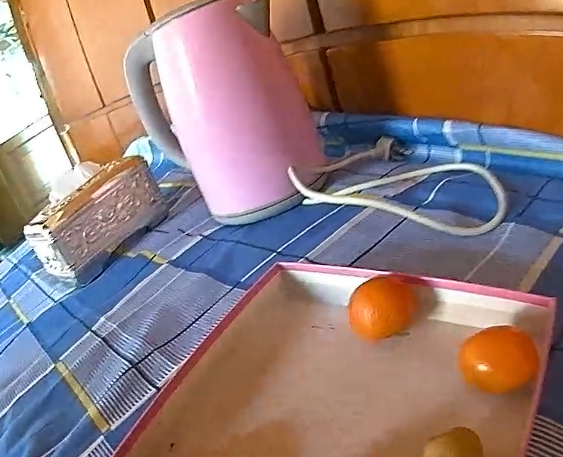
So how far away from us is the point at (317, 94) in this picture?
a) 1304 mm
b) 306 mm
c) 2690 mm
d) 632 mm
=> d
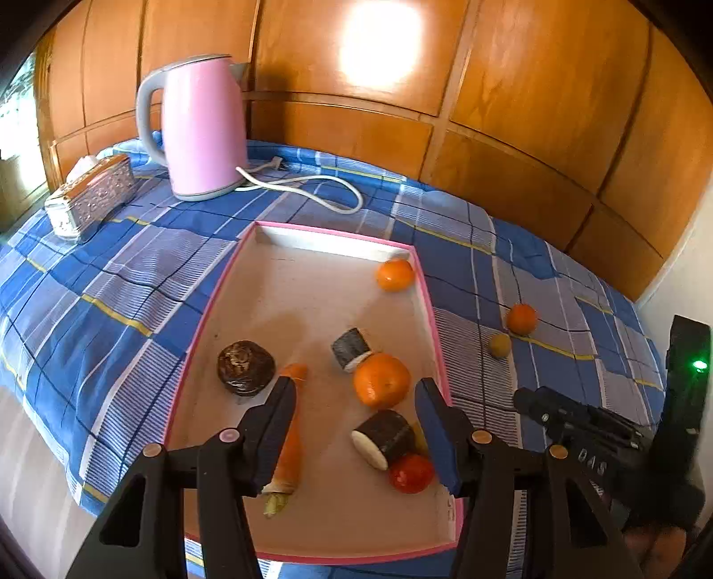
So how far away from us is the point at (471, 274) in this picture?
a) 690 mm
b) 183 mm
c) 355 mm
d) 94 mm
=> c
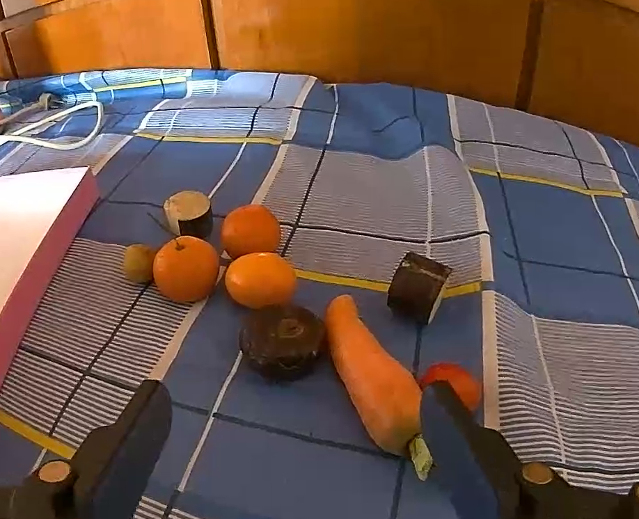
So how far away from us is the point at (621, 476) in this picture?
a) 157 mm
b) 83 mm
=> a
